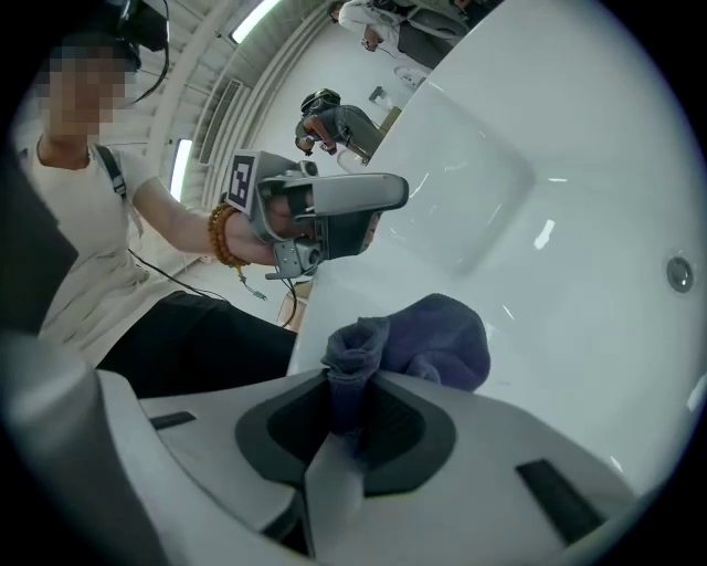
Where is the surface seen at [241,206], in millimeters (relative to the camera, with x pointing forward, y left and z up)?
(160, 126, 82)

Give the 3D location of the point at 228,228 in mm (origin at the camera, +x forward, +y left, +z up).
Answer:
(190, 168, 68)

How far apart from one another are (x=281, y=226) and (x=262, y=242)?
3.9 cm

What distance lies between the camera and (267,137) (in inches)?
82.53

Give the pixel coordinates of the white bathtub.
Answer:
[552,143]

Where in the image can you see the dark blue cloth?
[435, 336]

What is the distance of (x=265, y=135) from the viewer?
207.4cm

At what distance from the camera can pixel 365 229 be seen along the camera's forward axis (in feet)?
0.594

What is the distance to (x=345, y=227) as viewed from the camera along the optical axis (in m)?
0.187

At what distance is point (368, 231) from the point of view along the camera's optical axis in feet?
0.611

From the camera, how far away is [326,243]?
0.200 metres

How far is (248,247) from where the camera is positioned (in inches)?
7.79

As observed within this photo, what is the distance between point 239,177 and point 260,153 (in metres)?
0.043

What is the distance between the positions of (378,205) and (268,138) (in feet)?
10.874

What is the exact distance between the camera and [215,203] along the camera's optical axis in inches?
83.85
